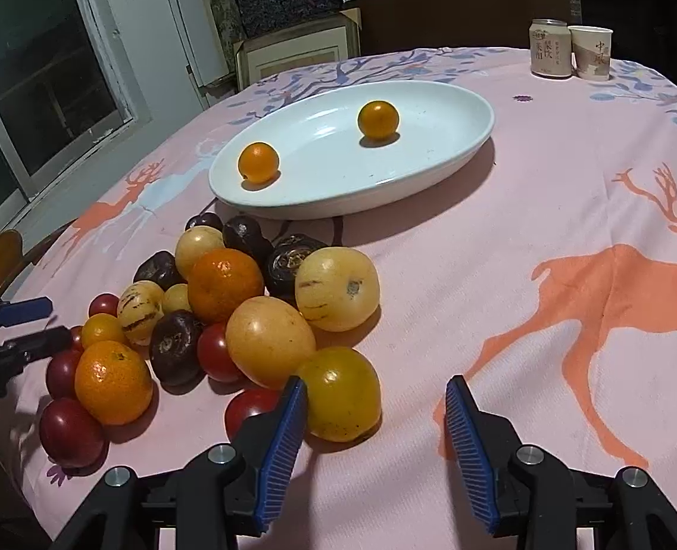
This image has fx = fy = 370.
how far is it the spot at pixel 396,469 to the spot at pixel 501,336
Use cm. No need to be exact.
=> about 8 centimetres
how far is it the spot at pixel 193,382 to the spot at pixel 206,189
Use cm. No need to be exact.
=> about 24 centimetres
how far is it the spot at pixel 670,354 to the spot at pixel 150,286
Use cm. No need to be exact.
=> about 29 centimetres
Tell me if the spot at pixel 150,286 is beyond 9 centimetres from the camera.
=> yes
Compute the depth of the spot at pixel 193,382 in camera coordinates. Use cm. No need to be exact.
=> about 19 centimetres
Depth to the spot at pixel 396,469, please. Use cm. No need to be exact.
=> about 12 centimetres
